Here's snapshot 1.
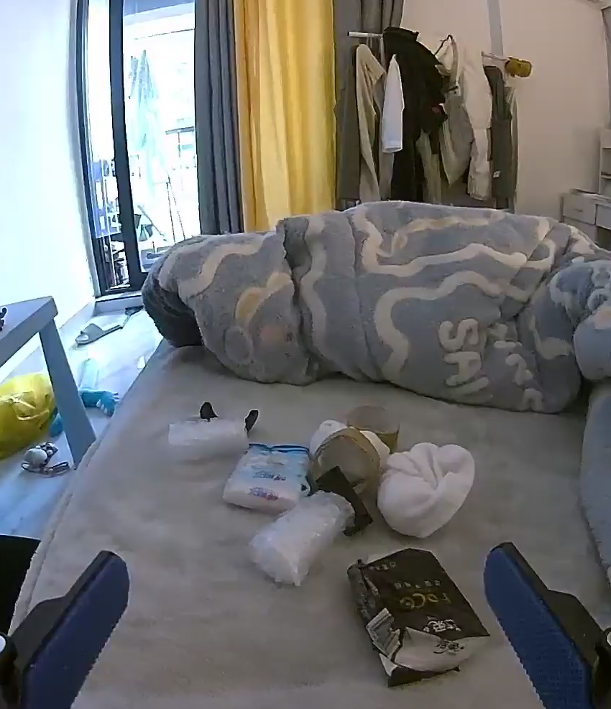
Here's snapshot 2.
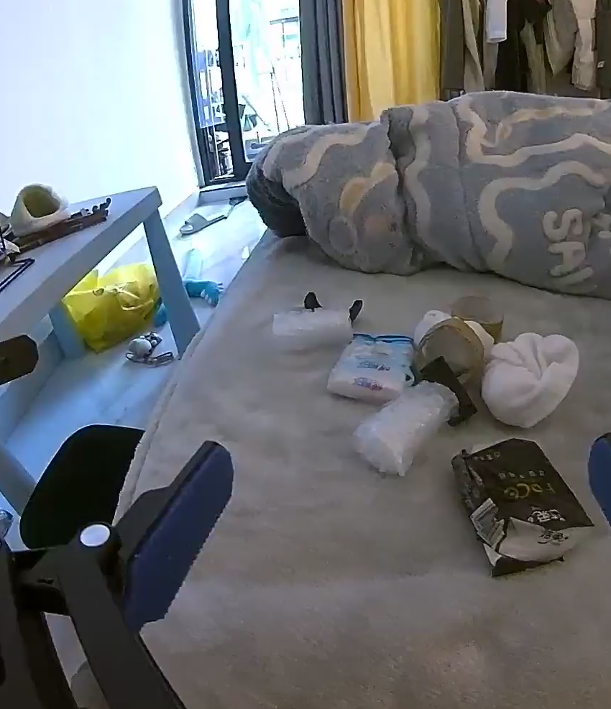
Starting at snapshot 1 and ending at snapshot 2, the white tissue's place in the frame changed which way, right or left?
right
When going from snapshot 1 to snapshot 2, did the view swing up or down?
down
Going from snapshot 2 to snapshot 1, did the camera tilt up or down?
up
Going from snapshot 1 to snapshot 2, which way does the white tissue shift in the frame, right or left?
right
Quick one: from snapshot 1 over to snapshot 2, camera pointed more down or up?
down
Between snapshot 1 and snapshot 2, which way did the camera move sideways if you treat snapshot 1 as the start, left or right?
left
